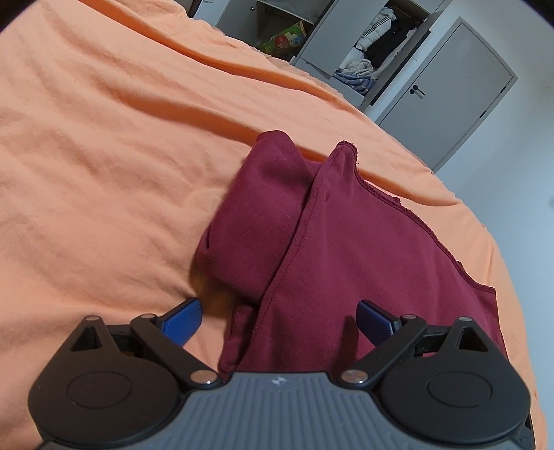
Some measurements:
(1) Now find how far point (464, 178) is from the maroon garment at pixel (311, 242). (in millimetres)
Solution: 3101 millimetres
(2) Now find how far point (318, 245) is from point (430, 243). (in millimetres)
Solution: 212 millimetres
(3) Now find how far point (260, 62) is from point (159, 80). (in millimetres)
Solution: 337 millimetres
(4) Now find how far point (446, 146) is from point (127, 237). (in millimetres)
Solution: 3042 millimetres
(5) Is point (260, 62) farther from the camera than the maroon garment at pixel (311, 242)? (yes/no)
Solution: yes
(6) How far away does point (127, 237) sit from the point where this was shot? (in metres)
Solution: 0.13 metres
